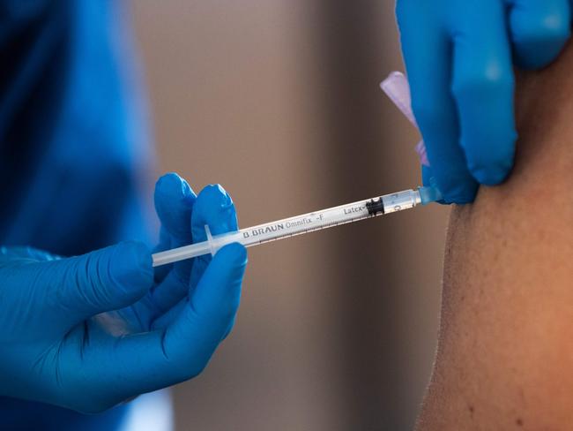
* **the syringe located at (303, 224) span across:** 0.7 centimetres
